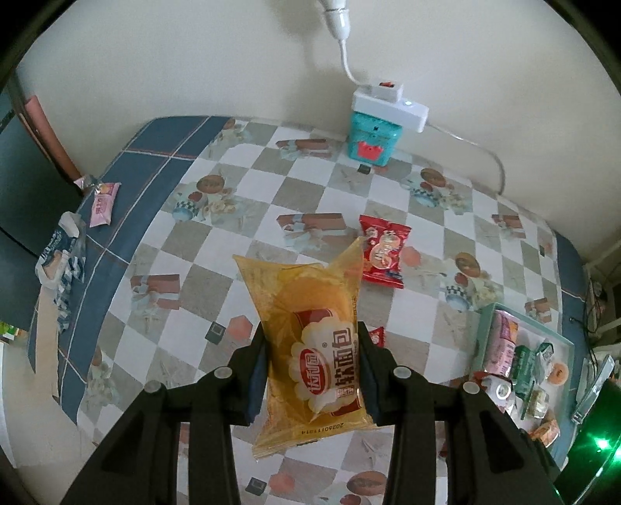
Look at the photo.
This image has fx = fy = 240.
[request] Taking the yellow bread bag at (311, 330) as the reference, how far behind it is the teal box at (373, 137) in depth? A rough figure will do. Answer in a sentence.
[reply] The depth of the teal box at (373, 137) exceeds that of the yellow bread bag at (311, 330) by 0.23 meters.
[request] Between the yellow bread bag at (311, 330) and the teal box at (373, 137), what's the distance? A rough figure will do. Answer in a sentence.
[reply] The yellow bread bag at (311, 330) and the teal box at (373, 137) are 0.33 meters apart.
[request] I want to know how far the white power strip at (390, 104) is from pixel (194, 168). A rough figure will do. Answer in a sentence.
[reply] The direct distance between the white power strip at (390, 104) and pixel (194, 168) works out to 0.34 meters.
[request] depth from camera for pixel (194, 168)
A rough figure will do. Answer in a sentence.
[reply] In this image, the depth of pixel (194, 168) is roughly 0.37 meters.
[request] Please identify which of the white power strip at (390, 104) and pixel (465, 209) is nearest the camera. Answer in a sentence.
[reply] In the depth comparison of the white power strip at (390, 104) and pixel (465, 209), the closer one is the white power strip at (390, 104).
